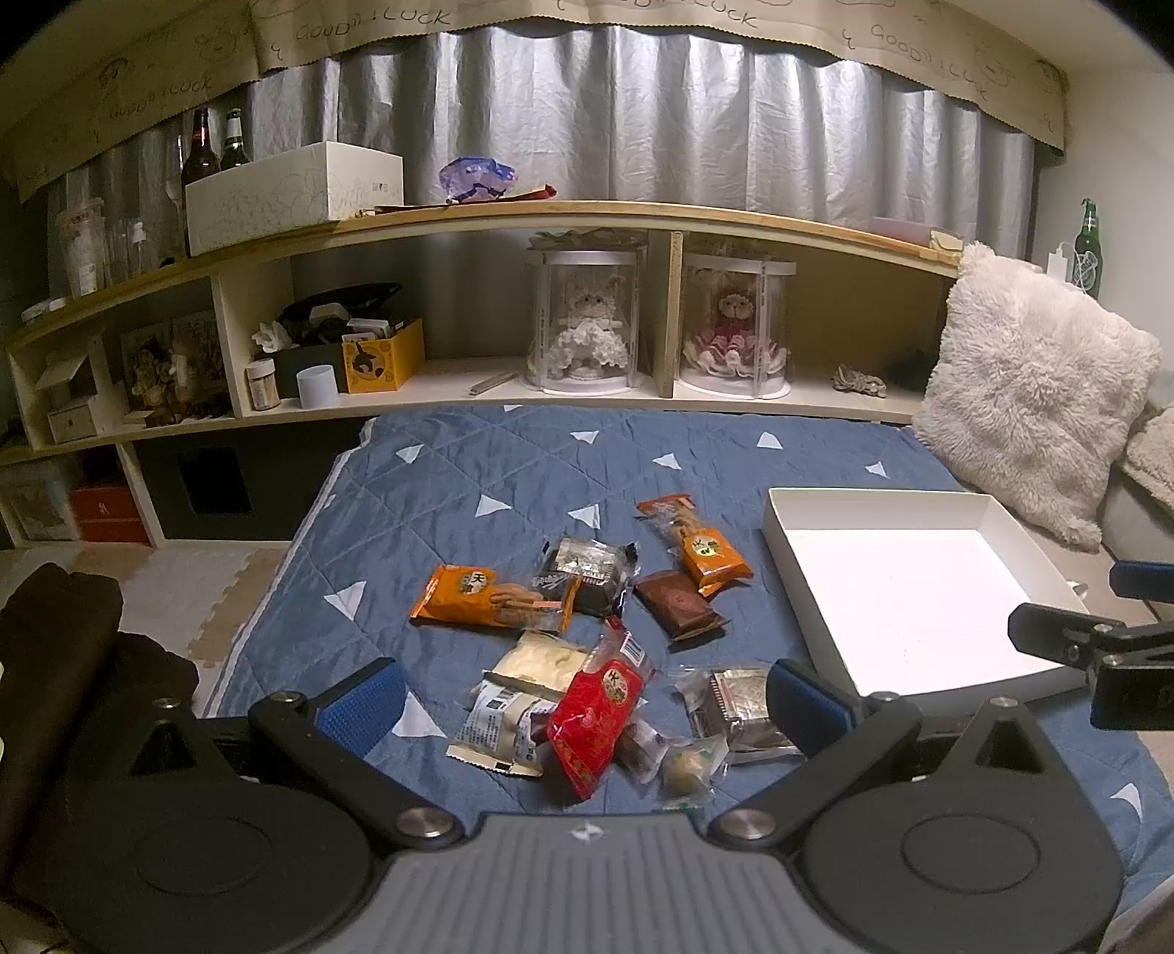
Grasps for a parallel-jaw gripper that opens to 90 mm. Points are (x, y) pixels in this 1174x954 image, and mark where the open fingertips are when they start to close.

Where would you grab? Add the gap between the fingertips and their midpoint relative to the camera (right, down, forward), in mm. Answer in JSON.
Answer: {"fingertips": [[642, 531], [712, 514]], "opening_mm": 83, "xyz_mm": [94, -13, 546]}

